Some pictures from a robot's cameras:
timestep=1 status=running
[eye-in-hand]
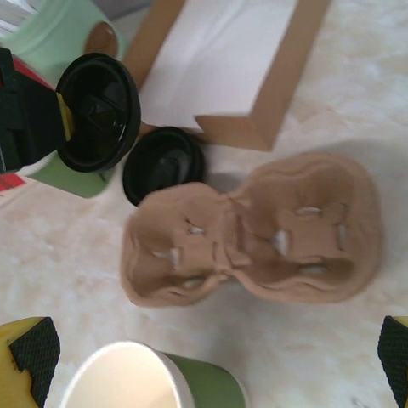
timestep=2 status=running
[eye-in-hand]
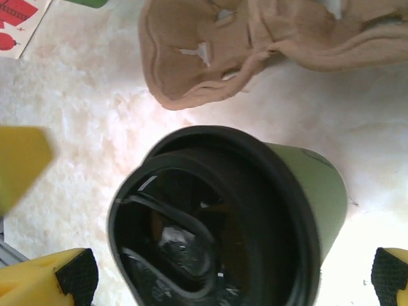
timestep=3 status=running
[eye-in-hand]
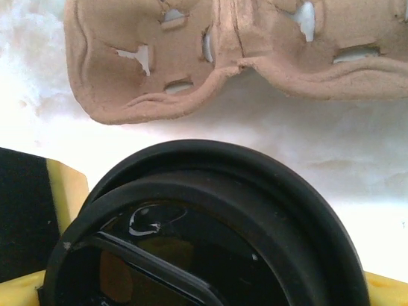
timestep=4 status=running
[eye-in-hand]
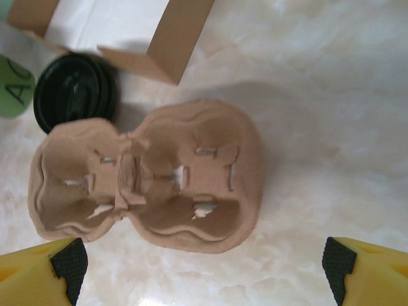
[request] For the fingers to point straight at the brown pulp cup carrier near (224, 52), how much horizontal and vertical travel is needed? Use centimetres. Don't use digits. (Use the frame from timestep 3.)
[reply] one centimetre to the right, six centimetres up
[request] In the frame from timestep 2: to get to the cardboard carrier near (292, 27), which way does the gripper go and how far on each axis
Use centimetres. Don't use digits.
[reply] three centimetres to the right, seven centimetres up, eleven centimetres forward
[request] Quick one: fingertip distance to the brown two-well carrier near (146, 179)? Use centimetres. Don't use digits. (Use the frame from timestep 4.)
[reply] twelve centimetres
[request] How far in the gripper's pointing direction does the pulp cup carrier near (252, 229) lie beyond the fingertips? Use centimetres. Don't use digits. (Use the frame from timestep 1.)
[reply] sixteen centimetres
